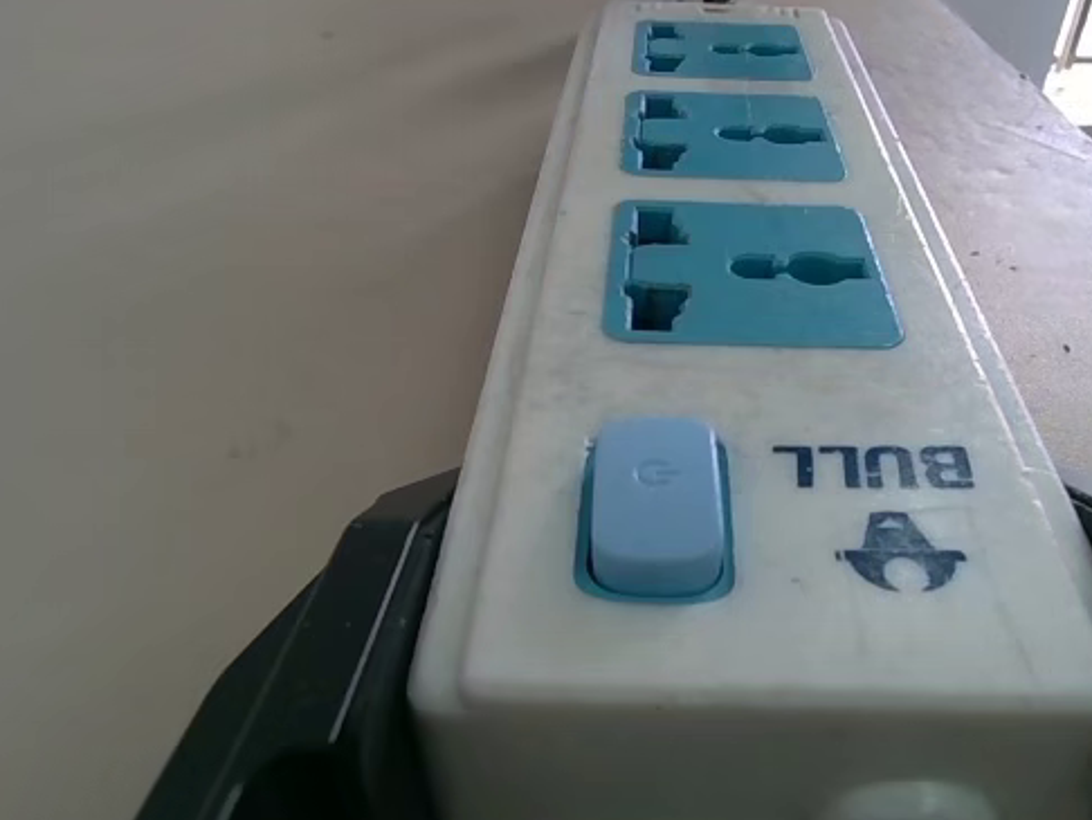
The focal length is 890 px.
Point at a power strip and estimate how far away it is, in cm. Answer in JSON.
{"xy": [774, 623], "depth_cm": 6.7}
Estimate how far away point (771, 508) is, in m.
0.075
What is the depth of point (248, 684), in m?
0.064
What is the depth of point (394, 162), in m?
0.203
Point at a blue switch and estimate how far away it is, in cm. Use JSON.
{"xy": [659, 524], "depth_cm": 7.0}
